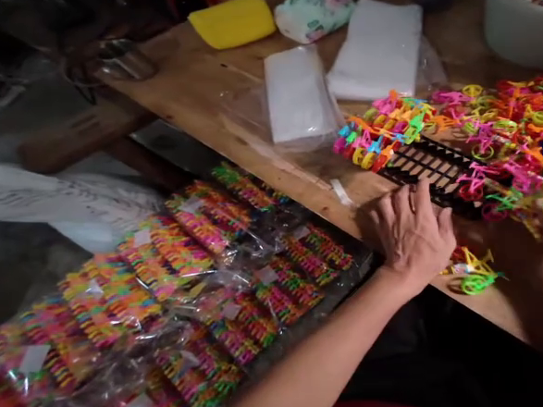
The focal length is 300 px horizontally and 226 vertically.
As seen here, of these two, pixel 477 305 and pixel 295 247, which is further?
pixel 295 247

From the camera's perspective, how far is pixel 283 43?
0.601 metres

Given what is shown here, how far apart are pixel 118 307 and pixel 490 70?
1.002 meters

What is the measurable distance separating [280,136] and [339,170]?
0.128 m

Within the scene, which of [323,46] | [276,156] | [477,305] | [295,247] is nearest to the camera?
[477,305]

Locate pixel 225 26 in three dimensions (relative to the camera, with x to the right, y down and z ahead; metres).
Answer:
(-0.085, -0.443, 0.573)

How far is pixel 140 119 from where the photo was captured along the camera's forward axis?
72.6 centimetres

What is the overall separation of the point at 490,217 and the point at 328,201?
0.214m

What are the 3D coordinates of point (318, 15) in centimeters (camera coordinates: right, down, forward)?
(8.1, -46.2, 51.2)

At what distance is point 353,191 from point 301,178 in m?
0.087

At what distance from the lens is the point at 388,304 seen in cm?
29.6

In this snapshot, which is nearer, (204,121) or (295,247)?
(204,121)

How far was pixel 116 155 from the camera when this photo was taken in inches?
31.46

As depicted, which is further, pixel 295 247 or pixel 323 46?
pixel 295 247

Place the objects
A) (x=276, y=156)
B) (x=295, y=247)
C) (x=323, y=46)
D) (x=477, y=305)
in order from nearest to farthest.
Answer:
(x=477, y=305), (x=276, y=156), (x=323, y=46), (x=295, y=247)

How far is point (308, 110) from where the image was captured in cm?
47.6

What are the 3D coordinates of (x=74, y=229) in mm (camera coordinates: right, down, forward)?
(-532, 90, 1059)

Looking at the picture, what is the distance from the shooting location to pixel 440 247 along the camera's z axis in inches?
11.52

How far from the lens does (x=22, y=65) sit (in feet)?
6.033

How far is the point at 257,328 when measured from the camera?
85.6 centimetres

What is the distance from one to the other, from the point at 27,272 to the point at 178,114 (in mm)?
1142

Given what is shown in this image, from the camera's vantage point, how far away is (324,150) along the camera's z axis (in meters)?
0.444

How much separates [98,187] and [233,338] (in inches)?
22.86
